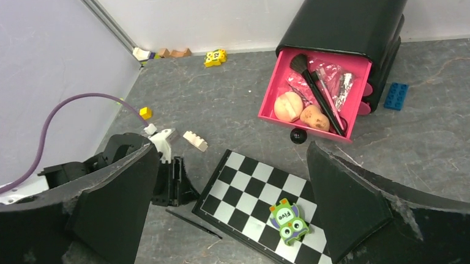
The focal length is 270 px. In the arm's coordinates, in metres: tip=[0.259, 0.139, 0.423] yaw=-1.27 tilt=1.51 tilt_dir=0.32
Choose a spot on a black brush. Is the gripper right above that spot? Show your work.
Black brush: at (300, 60)
Going straight down, the gripper lands at: (322, 256)
Gap right in the image ≈ 0.038 m, after correcting for the viewing angle (in raw pixels, the point is left of the landing spot)
Gap up in the image ≈ 0.325 m
Image right, in the arm's axes = (cos(yaw), sin(yaw)) = (cos(-1.27), sin(-1.27)) = (0.296, -0.955)
Image up, in the arm's axes = (-sin(yaw), cos(yaw)) = (0.955, 0.296)
Move = gap right × image right + gap up × image up = 0.038 × (0.296, -0.955) + 0.325 × (0.955, 0.296) = (0.322, 0.060) m
Target = tip + move = (0.259, 0.139) + (0.322, 0.060) = (0.581, 0.199) m
Distance to move = √(0.322² + 0.060²) = 0.328 m
Lined up (within 0.02 m)? 0.328 ≥ 0.02, so no
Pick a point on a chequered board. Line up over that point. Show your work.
Chequered board: at (248, 186)
Going straight down, the gripper lands at: (322, 256)
Gap right in the image ≈ -0.119 m
Gap up in the image ≈ 0.131 m
Image right, in the arm's axes = (cos(yaw), sin(yaw)) = (cos(-1.27), sin(-1.27)) = (0.296, -0.955)
Image up, in the arm's axes = (-sin(yaw), cos(yaw)) = (0.955, 0.296)
Move = gap right × image right + gap up × image up = -0.119 × (0.296, -0.955) + 0.131 × (0.955, 0.296) = (0.090, 0.152) m
Target = tip + move = (0.259, 0.139) + (0.090, 0.152) = (0.349, 0.291) m
Distance to move = √(0.090² + 0.152²) = 0.177 m
Lined up already (within 0.02 m)? 0.177 ≥ 0.02, so no
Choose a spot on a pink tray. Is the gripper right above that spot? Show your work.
Pink tray: at (354, 63)
Going straight down, the gripper lands at: (322, 256)
Gap right in the image ≈ 0.127 m
Gap up in the image ≈ 0.281 m
Image right, in the arm's axes = (cos(yaw), sin(yaw)) = (cos(-1.27), sin(-1.27)) = (0.296, -0.955)
Image up, in the arm's axes = (-sin(yaw), cos(yaw)) = (0.955, 0.296)
Move = gap right × image right + gap up × image up = 0.127 × (0.296, -0.955) + 0.281 × (0.955, 0.296) = (0.306, -0.038) m
Target = tip + move = (0.259, 0.139) + (0.306, -0.038) = (0.565, 0.101) m
Distance to move = √(0.306² + (-0.038)²) = 0.308 m
Lined up (within 0.02 m)? 0.308 ≥ 0.02, so no
